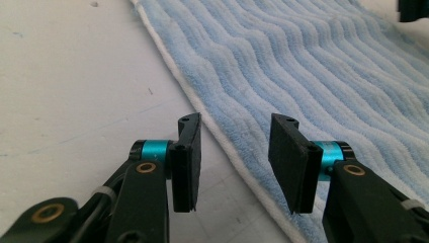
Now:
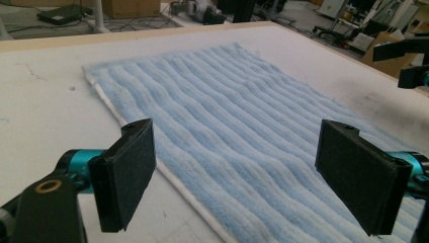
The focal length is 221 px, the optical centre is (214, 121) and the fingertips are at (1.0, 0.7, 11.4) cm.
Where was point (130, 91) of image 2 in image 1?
[179, 26]
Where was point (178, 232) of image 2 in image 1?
[212, 191]
